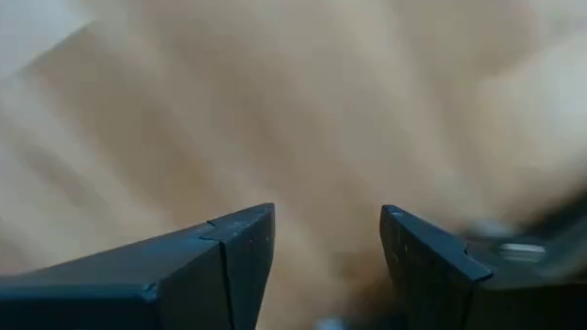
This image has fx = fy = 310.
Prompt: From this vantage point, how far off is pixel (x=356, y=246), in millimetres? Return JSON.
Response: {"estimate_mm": 166}

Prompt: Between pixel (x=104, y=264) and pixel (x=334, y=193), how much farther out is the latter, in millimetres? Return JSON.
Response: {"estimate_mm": 103}

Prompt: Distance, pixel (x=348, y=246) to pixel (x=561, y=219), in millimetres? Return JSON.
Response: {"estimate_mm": 125}

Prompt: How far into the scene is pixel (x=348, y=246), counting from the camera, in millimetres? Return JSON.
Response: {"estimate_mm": 166}

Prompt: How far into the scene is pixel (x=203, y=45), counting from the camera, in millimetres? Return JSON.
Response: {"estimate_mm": 127}

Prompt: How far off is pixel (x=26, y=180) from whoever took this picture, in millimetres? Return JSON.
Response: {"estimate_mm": 138}

